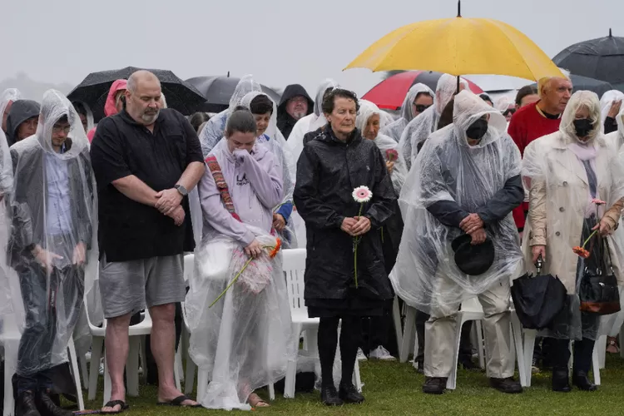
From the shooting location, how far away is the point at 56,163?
494 inches

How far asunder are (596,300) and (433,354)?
41.0 inches

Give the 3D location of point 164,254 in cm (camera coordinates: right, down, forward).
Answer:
(-82, 26, 1268)

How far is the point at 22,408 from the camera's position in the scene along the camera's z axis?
40.0 ft

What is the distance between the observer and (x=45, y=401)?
40.5 feet

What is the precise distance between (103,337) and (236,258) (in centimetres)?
118

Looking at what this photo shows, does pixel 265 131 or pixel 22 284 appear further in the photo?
pixel 265 131

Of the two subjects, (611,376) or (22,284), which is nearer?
(22,284)

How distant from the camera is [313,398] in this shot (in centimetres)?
1348

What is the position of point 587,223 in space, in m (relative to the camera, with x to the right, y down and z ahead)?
(1.71, 0.10, 14.15)

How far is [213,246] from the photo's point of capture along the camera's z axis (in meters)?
13.0

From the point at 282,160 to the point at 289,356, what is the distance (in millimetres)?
2700

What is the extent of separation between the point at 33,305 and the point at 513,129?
488 cm

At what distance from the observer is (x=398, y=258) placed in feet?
47.4

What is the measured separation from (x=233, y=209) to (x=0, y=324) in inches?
66.5

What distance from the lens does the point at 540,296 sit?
13820 millimetres

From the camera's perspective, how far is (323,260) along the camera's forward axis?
12.9 m

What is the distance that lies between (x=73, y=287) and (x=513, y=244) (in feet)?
9.29

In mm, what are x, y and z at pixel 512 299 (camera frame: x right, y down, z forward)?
(1273, 585, 14512)

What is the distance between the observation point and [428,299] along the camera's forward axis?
14.0 m
